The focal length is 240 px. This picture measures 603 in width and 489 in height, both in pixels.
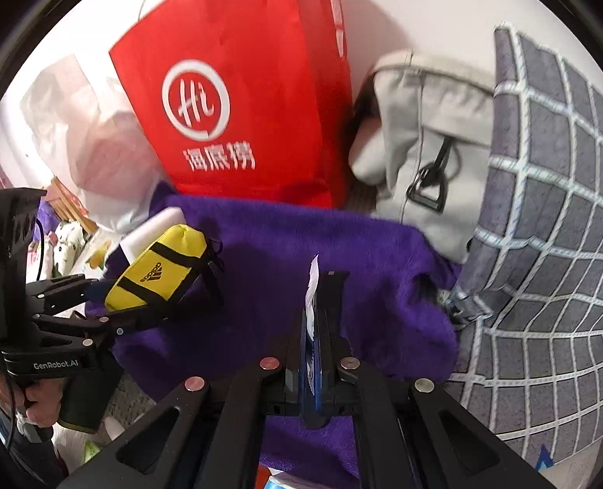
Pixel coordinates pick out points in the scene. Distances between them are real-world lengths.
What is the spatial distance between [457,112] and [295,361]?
0.178 metres

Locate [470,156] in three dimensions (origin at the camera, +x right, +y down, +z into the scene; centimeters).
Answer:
(12.1, -6.5, 13.2)

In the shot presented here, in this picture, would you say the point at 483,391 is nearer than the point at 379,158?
Yes

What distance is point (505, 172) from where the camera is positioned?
0.085m

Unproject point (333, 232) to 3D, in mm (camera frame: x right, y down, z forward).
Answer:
(30, -11, 223)

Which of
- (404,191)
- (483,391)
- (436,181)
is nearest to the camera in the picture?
(483,391)

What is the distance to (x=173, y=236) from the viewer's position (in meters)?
0.202

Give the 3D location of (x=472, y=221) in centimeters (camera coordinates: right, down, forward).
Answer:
(13.3, -2.0, 15.2)

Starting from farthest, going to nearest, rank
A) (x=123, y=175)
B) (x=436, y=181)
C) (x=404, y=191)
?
(x=123, y=175) > (x=404, y=191) > (x=436, y=181)

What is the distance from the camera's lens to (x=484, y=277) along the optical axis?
114 millimetres

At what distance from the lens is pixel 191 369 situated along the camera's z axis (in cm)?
16.9

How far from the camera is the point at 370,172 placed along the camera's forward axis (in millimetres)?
203

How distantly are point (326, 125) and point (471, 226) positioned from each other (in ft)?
0.470

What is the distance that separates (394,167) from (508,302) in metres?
0.144

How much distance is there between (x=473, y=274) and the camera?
11.9cm

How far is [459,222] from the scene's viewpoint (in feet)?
0.524

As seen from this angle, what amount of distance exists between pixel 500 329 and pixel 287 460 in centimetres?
19.0

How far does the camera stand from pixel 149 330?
0.196 meters

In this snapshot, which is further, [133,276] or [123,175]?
[123,175]

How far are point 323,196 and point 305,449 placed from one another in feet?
0.700

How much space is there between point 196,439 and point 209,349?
0.151 meters

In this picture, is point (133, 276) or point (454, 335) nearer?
point (454, 335)

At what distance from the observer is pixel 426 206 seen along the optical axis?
173 mm
